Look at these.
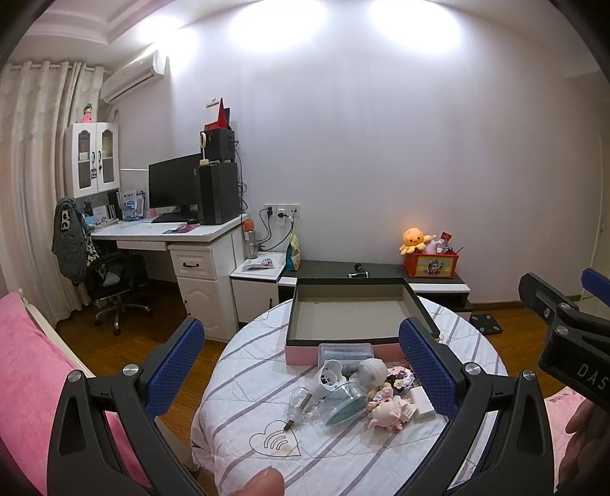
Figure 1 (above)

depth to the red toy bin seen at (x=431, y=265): 1.293 meters.
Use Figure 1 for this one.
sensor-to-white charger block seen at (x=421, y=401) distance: 0.261 meters.
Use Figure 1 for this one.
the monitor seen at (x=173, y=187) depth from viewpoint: 1.502 meters.
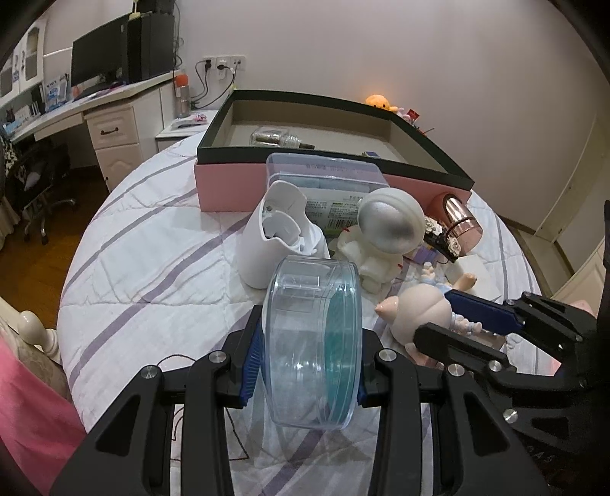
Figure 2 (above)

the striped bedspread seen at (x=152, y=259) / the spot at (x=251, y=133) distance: 0.237 meters.
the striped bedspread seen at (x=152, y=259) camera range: 0.145 meters.
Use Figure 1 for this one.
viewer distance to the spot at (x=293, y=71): 1.259 meters.
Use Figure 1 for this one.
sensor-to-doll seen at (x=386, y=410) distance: 0.233 meters.
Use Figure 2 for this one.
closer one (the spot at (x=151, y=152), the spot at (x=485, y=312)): The spot at (x=485, y=312).
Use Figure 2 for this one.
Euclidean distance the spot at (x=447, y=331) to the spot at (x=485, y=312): 0.043 meters.
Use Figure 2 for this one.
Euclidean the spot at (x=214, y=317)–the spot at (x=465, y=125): 1.838 meters.
